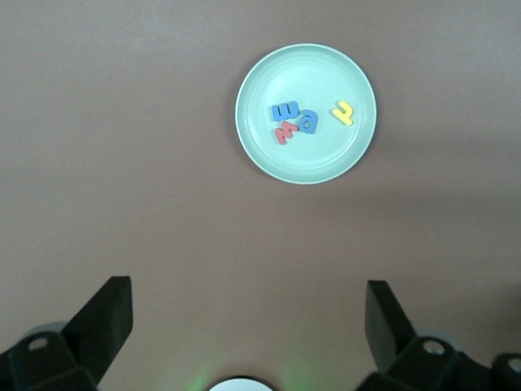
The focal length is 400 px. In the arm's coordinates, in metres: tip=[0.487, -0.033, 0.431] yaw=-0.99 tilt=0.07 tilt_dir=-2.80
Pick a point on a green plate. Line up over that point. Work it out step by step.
Green plate: at (303, 160)
Where the gripper would land: (273, 145)
Offset right in the picture ~ 0.044 m
Offset up in the picture ~ -0.023 m
Picture right, in the arm's axes = (cos(yaw), sin(yaw)) = (cos(-0.99), sin(-0.99)) = (0.549, -0.836)
Picture up, in the arm's axes = (-sin(yaw), cos(yaw)) = (0.836, 0.549)
Move = offset right * picture right + offset up * picture up = 0.044 * (0.549, -0.836) + (-0.023) * (0.836, 0.549) = (0.005, -0.049) m
Target = tip + move = (0.487, -0.033) + (0.005, -0.049) = (0.492, -0.082) m
Distance to move = sqrt(0.005**2 + (-0.049)**2) = 0.049 m
Lined up to begin with (within 0.02 m)? 0.049 >= 0.02, so no
